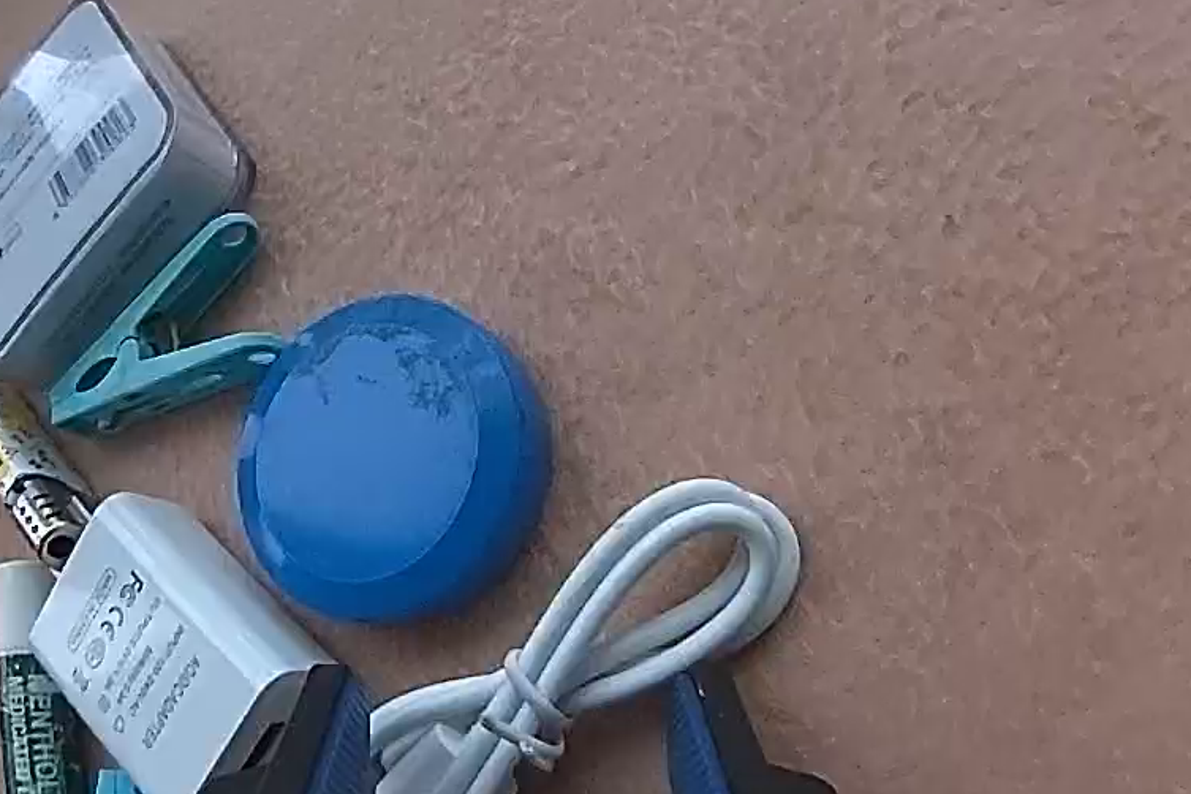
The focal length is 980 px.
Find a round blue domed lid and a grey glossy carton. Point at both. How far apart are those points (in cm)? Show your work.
Round blue domed lid: at (393, 459), depth ≈ 13.8 cm
Grey glossy carton: at (76, 182), depth ≈ 17.2 cm
Difference in the image plane ≈ 8.6 cm
Depth difference = 17.2 − 13.8 = 3.4 cm
Distance = √(difference in the image plane² + depth difference²) = √(8.6² + 3.4²) = 9.2 cm
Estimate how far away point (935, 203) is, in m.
0.127
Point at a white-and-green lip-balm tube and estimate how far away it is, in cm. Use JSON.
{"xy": [29, 752], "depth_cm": 15.9}
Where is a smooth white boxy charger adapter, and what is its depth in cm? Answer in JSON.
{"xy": [179, 665], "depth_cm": 13.6}
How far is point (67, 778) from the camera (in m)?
0.161
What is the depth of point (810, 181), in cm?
13.6
